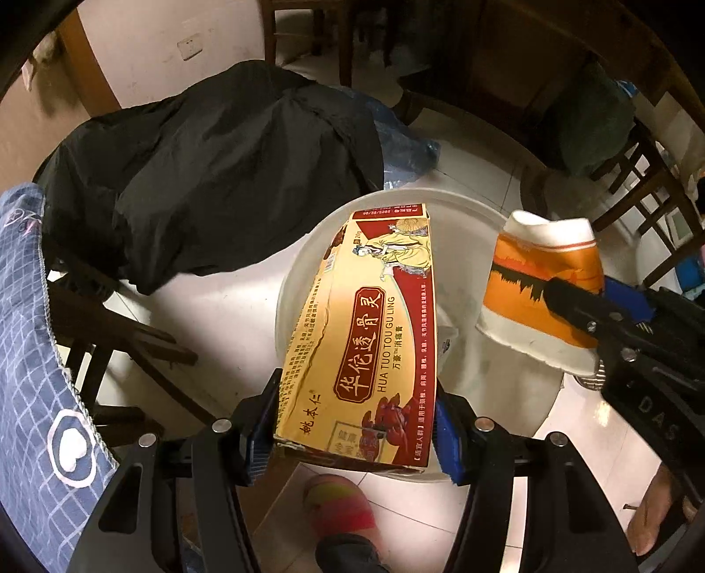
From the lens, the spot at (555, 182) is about 662mm away.
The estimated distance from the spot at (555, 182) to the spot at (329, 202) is 773mm.
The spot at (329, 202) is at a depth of 526mm.
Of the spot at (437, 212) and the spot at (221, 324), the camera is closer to the spot at (437, 212).
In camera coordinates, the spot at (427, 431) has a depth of 81mm.
